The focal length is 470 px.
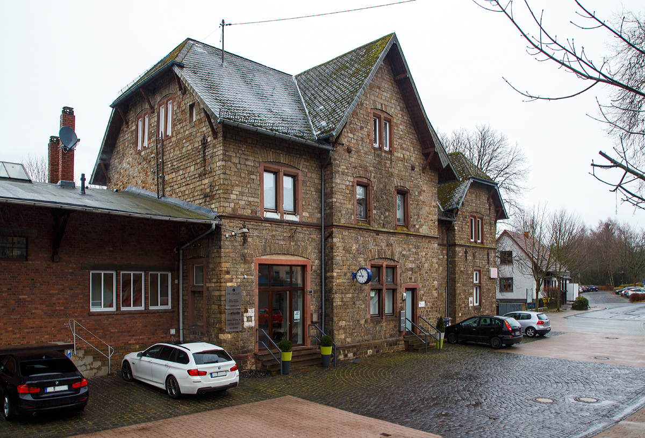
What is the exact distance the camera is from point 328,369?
16016 mm

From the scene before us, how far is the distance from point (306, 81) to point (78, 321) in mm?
14628

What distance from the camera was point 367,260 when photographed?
18.8 metres

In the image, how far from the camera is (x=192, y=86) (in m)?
15.7

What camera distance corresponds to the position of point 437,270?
949 inches

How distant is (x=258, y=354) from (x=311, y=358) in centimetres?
202

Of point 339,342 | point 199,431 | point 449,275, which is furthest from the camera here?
point 449,275

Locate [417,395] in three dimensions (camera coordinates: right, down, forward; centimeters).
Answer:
(259, 479, 1264)

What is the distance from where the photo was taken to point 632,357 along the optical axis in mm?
19234

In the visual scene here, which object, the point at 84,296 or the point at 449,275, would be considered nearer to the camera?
the point at 84,296

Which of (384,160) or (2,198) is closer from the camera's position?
(2,198)

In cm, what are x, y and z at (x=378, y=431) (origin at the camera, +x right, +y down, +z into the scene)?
(114, 436, 958)

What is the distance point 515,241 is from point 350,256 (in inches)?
1434

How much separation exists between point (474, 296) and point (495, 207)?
21.4 ft

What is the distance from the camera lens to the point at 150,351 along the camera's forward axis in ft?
42.3

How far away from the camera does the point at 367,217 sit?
1922 cm

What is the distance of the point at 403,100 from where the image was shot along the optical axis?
21.2 meters

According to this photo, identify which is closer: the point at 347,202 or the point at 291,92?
the point at 347,202

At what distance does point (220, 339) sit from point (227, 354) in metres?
2.39

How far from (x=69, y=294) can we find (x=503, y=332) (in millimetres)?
17771

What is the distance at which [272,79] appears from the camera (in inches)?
852

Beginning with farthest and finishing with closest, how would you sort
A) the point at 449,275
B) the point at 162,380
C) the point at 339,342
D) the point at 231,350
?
the point at 449,275 > the point at 339,342 > the point at 231,350 > the point at 162,380

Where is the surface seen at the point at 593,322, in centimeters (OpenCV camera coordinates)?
(2030, 777, 3491)
